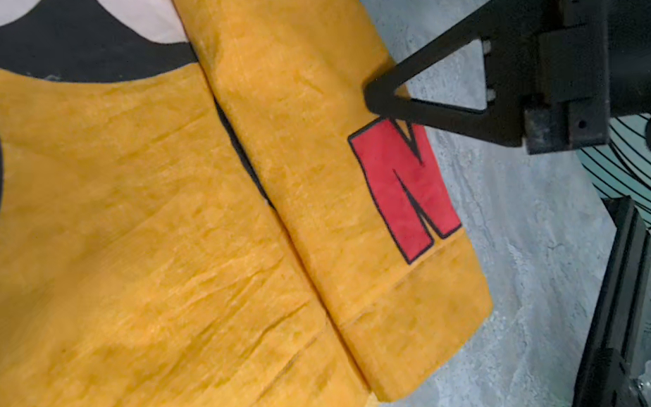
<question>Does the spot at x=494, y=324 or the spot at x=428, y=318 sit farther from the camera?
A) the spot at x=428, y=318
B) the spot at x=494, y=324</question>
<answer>B</answer>
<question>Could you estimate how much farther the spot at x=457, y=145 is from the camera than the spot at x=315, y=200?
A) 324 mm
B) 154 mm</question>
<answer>B</answer>
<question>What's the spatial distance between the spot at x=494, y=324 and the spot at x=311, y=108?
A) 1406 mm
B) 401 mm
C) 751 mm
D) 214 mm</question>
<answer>D</answer>
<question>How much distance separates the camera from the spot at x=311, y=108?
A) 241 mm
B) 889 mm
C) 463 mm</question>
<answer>A</answer>
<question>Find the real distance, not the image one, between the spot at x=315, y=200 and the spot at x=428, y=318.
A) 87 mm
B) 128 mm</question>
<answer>A</answer>
